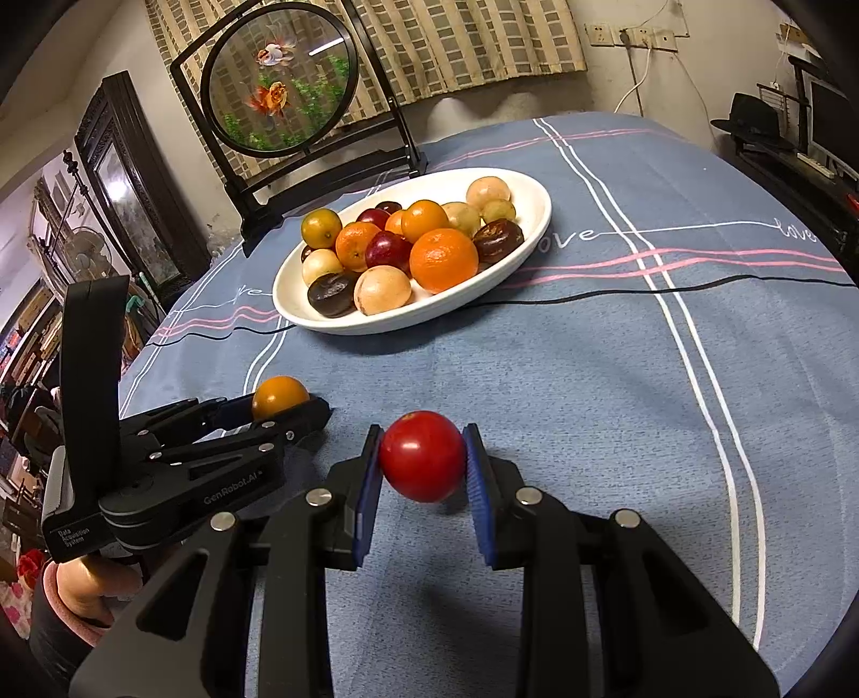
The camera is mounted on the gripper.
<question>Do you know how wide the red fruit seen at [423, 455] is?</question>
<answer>Looks like 2.9 centimeters.</answer>
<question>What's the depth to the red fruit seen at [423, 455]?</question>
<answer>9.8 centimeters, roughly.</answer>
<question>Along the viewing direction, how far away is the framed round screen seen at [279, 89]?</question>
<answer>Roughly 37.7 centimeters from the viewpoint.</answer>
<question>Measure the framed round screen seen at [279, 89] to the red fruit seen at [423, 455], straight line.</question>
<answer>My estimate is 59.2 centimeters.</answer>
